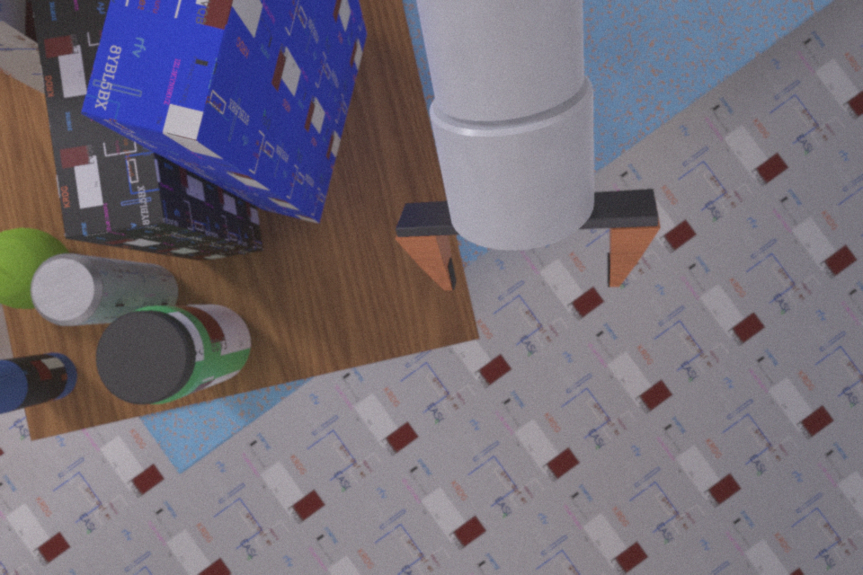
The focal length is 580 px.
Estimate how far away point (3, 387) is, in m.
0.46
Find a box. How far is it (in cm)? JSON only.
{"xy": [234, 91], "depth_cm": 29.3}
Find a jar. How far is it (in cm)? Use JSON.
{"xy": [171, 351], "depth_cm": 41.5}
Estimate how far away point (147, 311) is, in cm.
41.7
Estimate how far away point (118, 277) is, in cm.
44.8
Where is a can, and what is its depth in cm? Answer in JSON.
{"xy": [98, 288], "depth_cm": 42.2}
